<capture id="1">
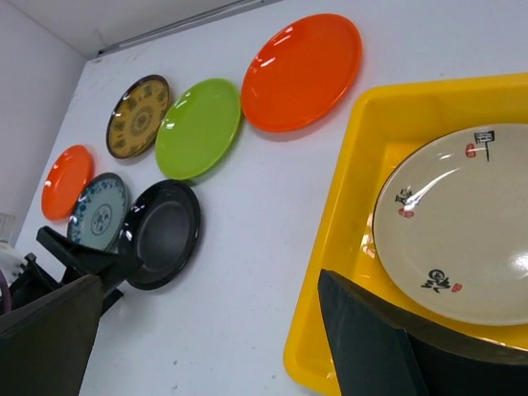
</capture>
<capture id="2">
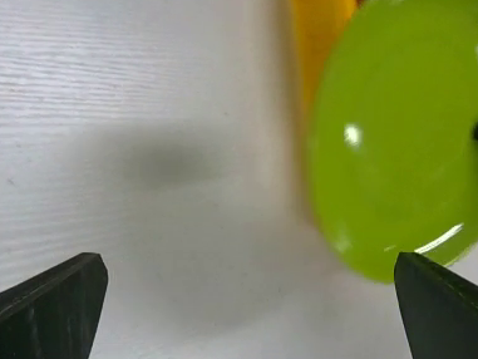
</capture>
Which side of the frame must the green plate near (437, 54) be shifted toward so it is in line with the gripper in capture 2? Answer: left
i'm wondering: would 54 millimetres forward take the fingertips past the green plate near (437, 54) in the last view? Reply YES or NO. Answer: NO
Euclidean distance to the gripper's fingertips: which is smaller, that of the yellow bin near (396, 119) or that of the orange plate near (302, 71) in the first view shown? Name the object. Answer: the yellow bin
